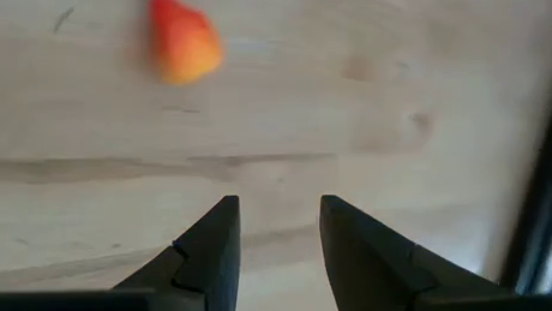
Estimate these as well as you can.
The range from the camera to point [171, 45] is 0.144m.
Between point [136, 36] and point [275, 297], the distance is 0.189m.
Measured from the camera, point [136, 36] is 0.159m away.
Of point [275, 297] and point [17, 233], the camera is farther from point [275, 297].
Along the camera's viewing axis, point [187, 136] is 0.189m out.
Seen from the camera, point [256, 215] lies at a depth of 0.232m.
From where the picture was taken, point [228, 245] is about 0.078m away.
